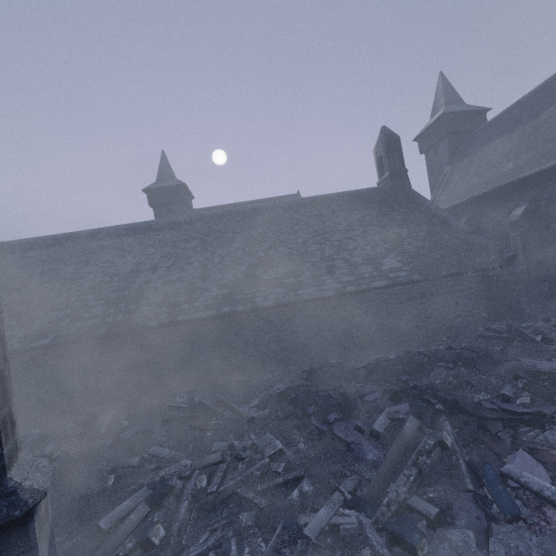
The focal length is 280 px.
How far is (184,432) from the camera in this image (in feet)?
25.2

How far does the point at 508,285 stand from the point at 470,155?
14.5m

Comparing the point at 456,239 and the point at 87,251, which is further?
the point at 87,251

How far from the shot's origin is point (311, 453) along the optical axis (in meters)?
5.33

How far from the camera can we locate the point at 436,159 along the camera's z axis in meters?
25.4

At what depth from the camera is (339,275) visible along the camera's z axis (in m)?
12.8

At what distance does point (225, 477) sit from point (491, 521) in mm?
4209

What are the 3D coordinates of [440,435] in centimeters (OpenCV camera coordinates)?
(285, 277, 489)

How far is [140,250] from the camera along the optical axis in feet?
51.5

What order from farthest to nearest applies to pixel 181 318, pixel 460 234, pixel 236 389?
pixel 460 234, pixel 181 318, pixel 236 389

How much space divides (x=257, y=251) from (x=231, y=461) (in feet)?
34.4

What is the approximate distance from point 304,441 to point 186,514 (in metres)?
2.72

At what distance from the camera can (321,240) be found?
15.0 m

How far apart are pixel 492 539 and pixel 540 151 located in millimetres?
18939

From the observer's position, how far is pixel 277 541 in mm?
3924

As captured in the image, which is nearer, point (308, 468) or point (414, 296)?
point (308, 468)

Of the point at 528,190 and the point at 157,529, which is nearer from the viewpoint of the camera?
the point at 157,529

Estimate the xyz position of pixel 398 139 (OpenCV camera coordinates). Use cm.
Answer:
(806, -928, 1862)

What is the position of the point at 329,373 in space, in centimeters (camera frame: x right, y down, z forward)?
(162, 299, 873)

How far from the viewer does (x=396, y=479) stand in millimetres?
4512

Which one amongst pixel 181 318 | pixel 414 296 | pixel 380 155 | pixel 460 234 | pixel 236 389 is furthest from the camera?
pixel 380 155

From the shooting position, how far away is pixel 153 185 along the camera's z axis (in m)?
28.8

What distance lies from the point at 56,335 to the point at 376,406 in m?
12.3
